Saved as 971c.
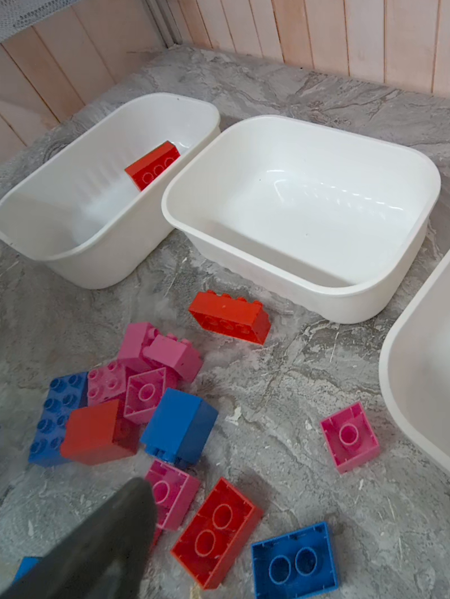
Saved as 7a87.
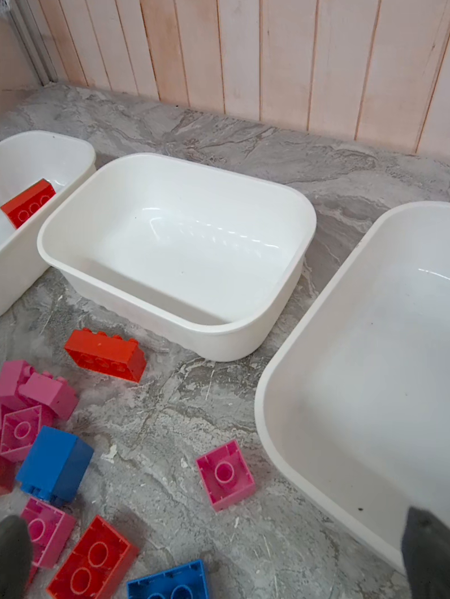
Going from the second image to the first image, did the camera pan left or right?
left

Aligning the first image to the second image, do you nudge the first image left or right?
left

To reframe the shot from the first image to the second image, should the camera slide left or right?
right

